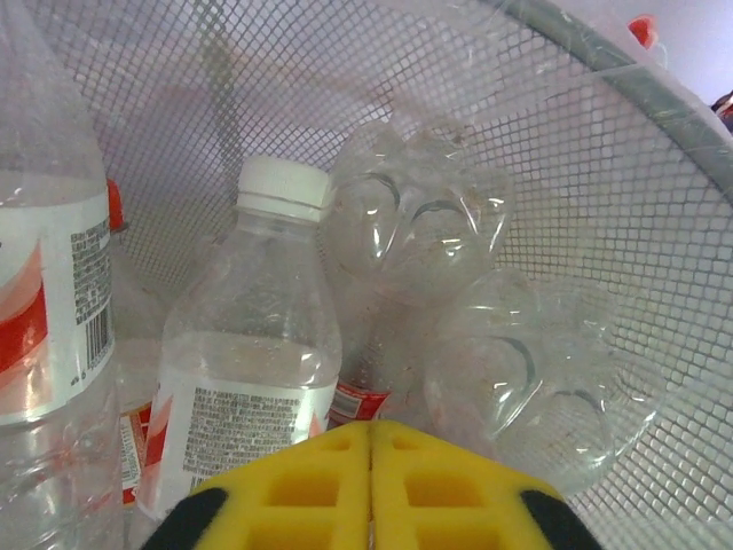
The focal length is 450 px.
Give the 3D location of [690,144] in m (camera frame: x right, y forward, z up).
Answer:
(0.076, 0.105, 0.031)

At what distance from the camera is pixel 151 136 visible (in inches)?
6.80

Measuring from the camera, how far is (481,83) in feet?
0.448

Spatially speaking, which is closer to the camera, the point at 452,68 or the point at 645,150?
the point at 645,150

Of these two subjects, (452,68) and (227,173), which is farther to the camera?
(227,173)

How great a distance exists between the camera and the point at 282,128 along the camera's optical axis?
175 millimetres

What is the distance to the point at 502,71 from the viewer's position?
0.430 ft

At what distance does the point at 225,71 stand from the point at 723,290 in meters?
0.162

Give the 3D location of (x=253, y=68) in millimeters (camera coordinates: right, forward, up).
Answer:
(-39, 157, 72)

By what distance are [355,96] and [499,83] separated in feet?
0.167

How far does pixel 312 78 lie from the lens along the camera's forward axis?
0.515 feet

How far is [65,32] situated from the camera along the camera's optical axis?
0.137 metres

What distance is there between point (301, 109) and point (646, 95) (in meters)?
0.111

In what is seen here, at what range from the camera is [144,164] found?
180 millimetres

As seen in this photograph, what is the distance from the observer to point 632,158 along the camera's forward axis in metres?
0.115

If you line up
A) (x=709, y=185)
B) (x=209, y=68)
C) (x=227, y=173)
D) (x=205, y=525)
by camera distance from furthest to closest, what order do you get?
(x=227, y=173), (x=209, y=68), (x=709, y=185), (x=205, y=525)

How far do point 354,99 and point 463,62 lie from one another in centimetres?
4.1

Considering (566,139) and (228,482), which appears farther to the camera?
(566,139)

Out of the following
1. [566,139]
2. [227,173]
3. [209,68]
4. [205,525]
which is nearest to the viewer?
[205,525]

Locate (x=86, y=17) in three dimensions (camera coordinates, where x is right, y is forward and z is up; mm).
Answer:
(-85, 136, 78)

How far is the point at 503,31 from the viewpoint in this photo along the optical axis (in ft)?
0.411

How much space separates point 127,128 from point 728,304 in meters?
0.195
